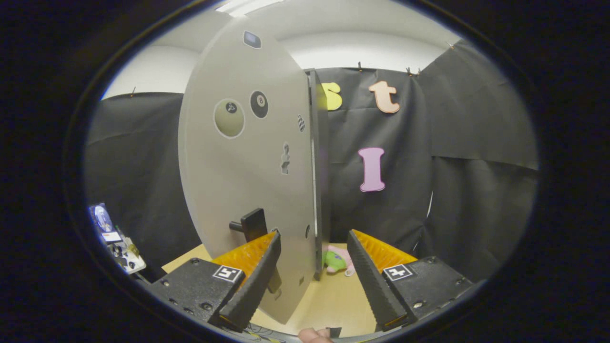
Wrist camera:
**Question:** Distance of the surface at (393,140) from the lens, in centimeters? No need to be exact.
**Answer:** 94 centimeters

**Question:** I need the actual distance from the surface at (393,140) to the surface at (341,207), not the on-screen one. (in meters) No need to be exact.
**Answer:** 0.66 meters

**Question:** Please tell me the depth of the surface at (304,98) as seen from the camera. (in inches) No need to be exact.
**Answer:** 16 inches

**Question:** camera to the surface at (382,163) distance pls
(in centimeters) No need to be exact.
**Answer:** 99 centimeters

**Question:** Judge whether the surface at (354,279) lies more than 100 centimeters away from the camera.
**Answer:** no

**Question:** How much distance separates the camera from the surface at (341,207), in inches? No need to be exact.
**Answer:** 43 inches

